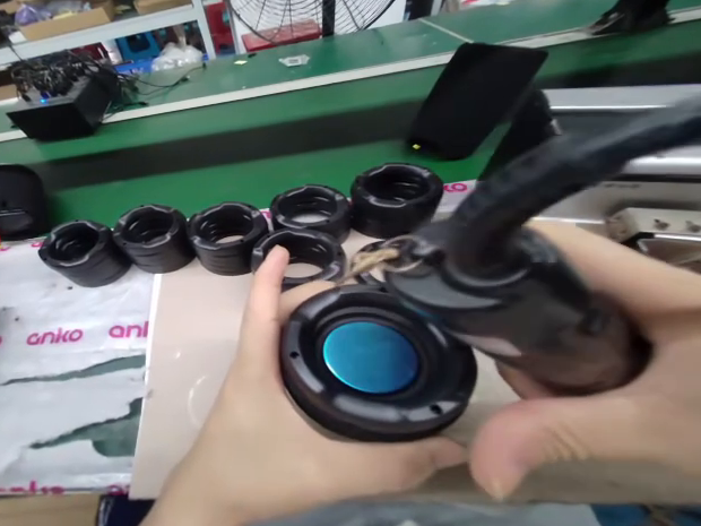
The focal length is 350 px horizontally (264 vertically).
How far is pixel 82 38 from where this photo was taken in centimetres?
118.9

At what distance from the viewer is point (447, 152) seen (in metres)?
0.471

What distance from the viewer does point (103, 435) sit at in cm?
26.3

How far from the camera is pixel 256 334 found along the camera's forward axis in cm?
17.2

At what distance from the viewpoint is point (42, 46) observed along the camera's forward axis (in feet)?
3.780

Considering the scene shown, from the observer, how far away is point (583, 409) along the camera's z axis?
0.144 meters

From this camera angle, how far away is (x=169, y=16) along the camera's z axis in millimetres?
1213

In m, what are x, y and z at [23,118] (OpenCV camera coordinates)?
(-0.596, -0.362, 0.474)

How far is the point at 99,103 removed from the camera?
541 millimetres

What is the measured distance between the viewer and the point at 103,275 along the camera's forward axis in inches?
12.88
